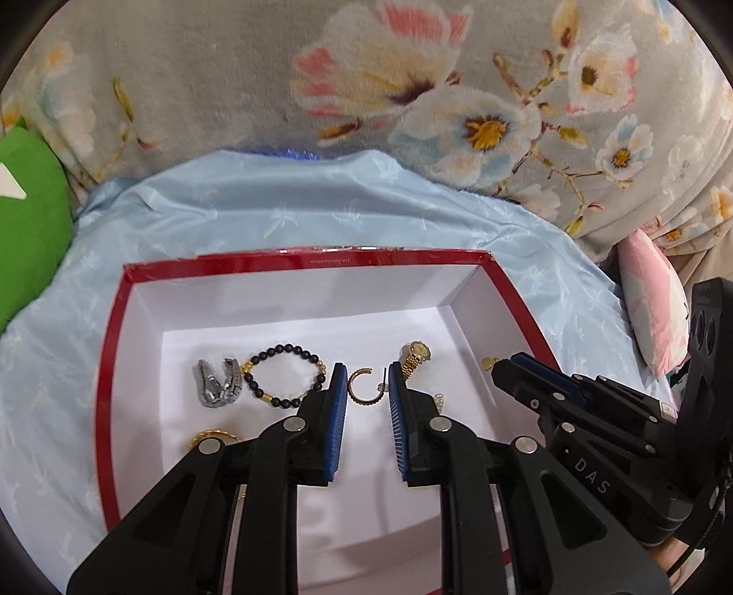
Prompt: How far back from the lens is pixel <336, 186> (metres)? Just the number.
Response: 0.295

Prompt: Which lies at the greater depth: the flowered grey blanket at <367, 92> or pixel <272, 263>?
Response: flowered grey blanket at <367, 92>

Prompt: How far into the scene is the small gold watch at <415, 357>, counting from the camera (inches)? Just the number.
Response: 10.1

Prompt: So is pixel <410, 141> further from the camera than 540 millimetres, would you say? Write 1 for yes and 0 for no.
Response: 0

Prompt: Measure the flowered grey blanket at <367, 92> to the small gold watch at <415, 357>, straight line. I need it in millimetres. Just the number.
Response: 294

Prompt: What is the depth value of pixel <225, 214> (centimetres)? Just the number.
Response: 29.8

